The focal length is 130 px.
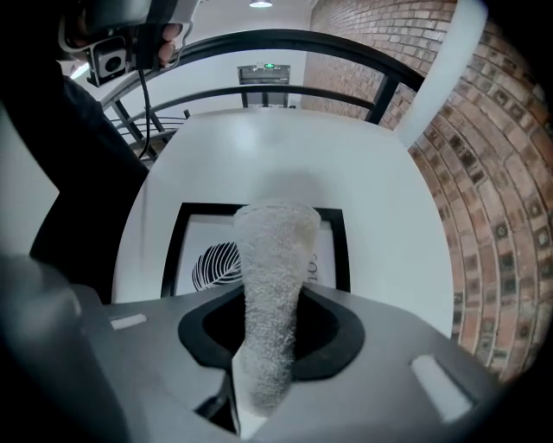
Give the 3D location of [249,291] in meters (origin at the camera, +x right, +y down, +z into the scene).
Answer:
(-0.019, 0.050, 0.083)

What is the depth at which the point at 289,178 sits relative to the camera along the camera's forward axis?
0.179m

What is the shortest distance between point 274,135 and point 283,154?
2.28 inches

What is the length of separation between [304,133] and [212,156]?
0.176m

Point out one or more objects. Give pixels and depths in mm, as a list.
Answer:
- pale terry cloth (273, 278): 85 mm

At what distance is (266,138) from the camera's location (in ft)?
0.706

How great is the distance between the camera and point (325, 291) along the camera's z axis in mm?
82

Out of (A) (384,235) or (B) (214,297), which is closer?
(B) (214,297)

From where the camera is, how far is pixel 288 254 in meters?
0.093

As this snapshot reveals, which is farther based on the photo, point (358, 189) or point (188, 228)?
point (358, 189)

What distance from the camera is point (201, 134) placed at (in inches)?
8.75

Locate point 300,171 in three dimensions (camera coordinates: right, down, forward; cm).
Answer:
(3.4, -7.0, 18.5)

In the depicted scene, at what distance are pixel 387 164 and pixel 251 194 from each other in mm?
269

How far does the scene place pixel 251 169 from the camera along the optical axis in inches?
7.23

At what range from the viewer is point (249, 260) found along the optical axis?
0.302ft

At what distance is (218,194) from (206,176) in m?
0.042

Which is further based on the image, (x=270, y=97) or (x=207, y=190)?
(x=270, y=97)

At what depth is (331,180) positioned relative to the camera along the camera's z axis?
181 mm
